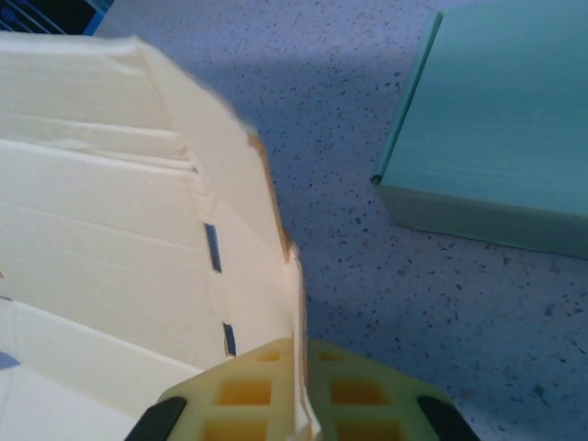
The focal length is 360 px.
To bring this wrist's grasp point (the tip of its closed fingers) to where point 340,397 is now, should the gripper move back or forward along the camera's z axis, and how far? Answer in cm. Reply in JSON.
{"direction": "back", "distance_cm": 2.1}

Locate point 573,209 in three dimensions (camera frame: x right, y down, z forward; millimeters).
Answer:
(93, -5, 118)

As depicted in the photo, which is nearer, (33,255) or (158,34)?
(33,255)

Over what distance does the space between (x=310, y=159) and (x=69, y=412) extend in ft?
0.712

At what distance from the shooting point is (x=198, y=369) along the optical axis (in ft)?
0.542

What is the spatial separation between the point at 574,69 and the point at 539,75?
0.036ft

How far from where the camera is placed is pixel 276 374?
7.2 centimetres

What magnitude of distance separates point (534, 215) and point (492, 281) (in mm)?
42

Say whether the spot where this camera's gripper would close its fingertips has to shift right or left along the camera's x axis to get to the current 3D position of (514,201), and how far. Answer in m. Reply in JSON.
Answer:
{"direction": "right", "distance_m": 0.078}

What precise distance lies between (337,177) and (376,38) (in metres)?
0.115

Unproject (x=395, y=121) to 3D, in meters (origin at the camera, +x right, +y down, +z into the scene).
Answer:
(0.047, -0.048, 0.168)

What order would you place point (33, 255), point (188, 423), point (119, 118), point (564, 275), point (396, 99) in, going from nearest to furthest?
point (188, 423)
point (119, 118)
point (564, 275)
point (33, 255)
point (396, 99)

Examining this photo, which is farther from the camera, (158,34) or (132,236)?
(158,34)

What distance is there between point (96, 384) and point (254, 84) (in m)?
0.252

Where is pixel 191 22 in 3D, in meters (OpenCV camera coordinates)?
(-0.126, -0.245, 0.434)

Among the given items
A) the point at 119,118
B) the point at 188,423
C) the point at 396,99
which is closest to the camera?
the point at 188,423

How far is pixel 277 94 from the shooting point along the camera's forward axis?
0.291 meters

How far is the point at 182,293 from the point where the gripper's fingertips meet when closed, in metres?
0.073

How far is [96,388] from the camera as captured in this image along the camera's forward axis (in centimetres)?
20.8

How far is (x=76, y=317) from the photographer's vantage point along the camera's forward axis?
0.187 meters

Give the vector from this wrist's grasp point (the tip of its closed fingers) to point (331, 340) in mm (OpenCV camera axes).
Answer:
(17, 25, 92)

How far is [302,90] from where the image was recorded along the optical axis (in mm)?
277

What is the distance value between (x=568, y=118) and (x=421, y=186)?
0.056 metres

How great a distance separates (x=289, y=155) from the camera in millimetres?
255

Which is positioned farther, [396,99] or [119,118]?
[396,99]

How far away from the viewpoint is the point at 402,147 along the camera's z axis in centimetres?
16.1

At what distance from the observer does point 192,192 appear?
0.126 meters
